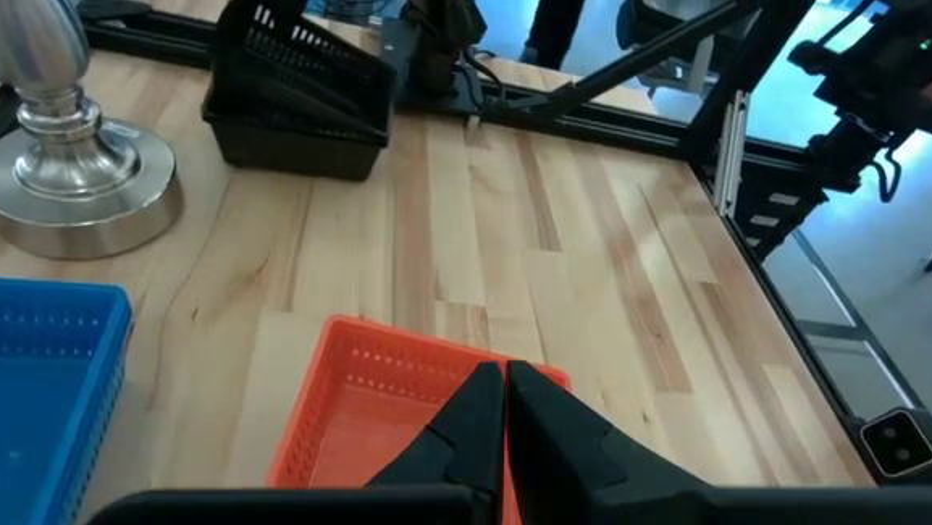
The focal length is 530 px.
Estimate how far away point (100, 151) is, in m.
0.379
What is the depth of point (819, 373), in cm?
49.7
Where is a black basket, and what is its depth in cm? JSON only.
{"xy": [296, 110], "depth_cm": 46.8}
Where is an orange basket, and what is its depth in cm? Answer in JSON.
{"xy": [386, 375], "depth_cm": 34.4}
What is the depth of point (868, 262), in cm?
255.0
